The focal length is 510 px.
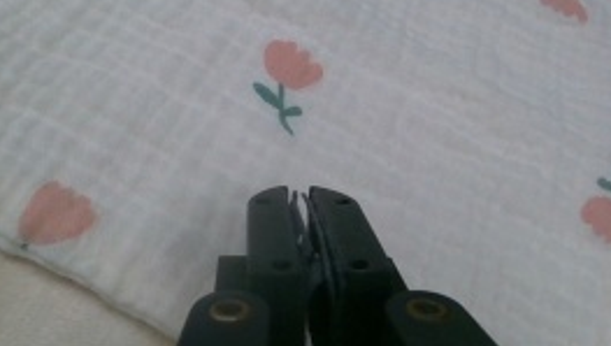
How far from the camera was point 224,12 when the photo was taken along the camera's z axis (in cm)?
14.6

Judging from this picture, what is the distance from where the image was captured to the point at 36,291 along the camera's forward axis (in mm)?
96

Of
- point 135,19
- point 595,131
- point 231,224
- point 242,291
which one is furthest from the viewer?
point 595,131

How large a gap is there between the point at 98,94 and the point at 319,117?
2.27 inches

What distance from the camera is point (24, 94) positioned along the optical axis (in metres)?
0.12

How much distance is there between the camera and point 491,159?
15.0 cm

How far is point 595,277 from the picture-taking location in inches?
5.54

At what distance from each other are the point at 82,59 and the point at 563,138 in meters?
0.14

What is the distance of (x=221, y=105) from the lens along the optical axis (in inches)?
5.16

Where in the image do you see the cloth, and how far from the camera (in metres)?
[407, 68], 0.157 metres

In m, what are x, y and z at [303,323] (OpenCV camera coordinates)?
(0.000, 0.023, 0.075)

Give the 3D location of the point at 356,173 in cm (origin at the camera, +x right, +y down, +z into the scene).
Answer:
(1.3, 0.0, 13.4)

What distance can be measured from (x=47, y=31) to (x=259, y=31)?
57mm

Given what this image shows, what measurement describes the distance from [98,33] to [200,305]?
92mm

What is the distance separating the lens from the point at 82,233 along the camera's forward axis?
0.343 ft

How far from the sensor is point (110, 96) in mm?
122

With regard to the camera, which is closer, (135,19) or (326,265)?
(326,265)

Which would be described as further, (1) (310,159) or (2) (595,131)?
(2) (595,131)
